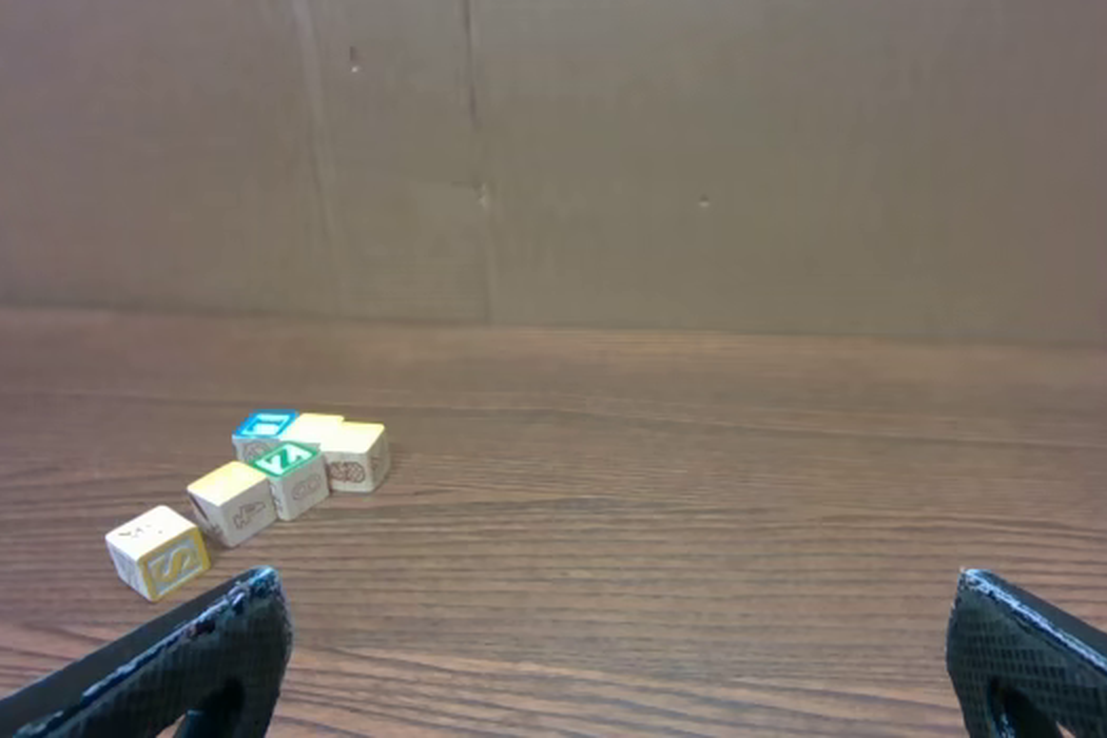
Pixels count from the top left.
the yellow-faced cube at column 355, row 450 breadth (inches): 1.4
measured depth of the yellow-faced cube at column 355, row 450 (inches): 15.9
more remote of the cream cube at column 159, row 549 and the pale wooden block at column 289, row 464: pale wooden block
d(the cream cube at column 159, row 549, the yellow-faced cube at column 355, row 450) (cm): 10.8
